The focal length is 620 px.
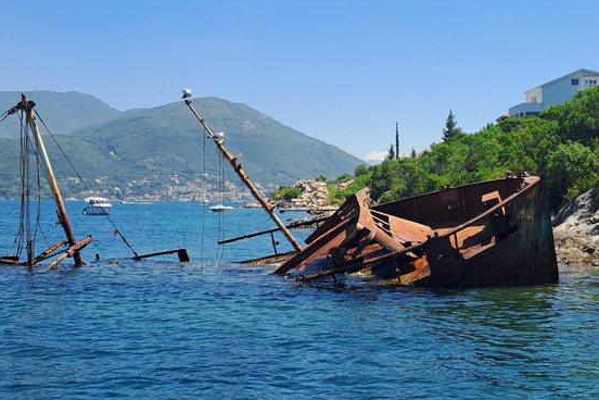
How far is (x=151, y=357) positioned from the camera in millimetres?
14811

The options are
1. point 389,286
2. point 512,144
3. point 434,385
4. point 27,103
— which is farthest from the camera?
point 512,144

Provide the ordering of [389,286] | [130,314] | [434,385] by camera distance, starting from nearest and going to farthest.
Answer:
[434,385]
[130,314]
[389,286]

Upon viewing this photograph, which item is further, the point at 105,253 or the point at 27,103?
the point at 105,253

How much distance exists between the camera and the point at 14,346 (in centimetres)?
1630

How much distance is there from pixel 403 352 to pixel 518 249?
32.4ft

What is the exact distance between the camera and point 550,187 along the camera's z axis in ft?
150

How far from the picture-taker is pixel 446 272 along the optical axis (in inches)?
896

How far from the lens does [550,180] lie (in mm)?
45453

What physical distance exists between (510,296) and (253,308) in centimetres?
893

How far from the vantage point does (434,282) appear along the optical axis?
2333cm

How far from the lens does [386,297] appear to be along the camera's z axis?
73.6 ft

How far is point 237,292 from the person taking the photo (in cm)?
2495

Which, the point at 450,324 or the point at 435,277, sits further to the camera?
the point at 435,277

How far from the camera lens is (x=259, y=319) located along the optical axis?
62.9ft

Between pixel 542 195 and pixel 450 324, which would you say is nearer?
pixel 450 324

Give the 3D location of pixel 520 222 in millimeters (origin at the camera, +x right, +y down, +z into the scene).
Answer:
(7855, 794, 21779)

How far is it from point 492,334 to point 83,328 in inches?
457

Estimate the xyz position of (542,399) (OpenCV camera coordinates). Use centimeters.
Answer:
(436, 358, 1100)

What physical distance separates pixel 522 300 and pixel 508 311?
2.05 meters

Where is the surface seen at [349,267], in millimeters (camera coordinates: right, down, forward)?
(1935, 2598, 23638)

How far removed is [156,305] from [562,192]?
33518mm

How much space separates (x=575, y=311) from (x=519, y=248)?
13.6 ft
